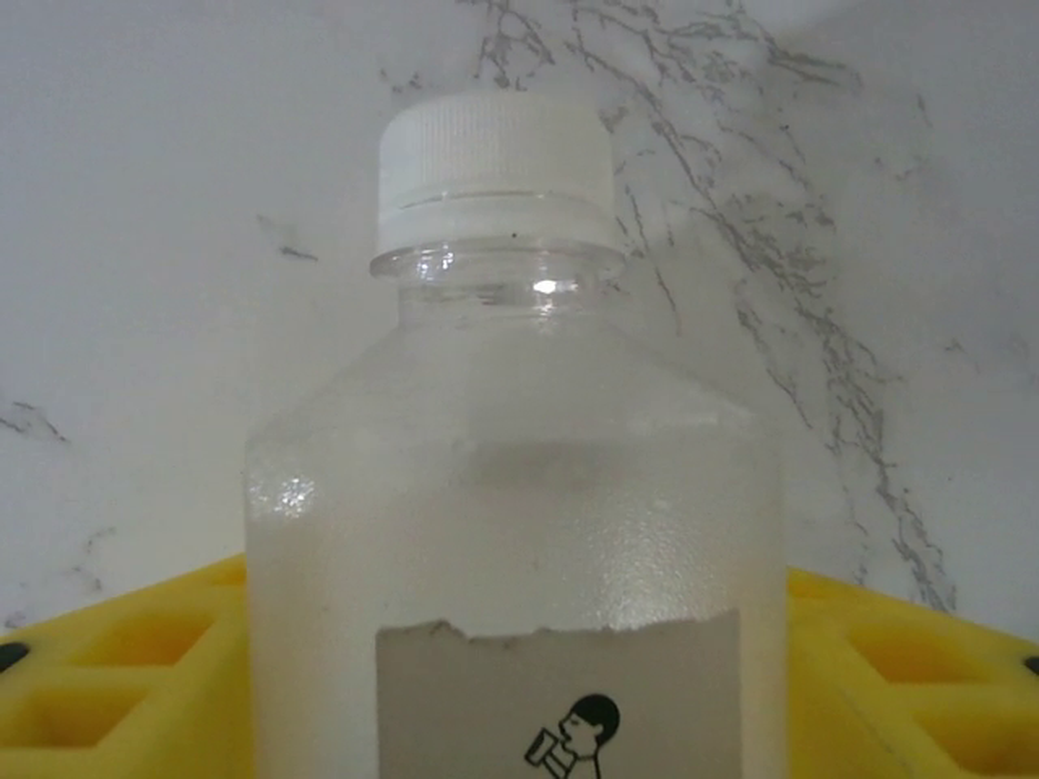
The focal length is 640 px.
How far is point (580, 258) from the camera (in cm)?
8.1
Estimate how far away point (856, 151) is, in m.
0.131
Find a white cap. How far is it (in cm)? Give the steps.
Position in the image: (484, 163)
Opposite edges: (380, 173), (612, 168)
Span in pixels = sqrt((612 - 380)^2 + (173 - 168)^2) = 232 px
Physical span: about 3.1 cm
Distance = focal length * physical span / span in pixels = 640 * 3.1 / 232 = 8.6 cm
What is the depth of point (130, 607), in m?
0.073
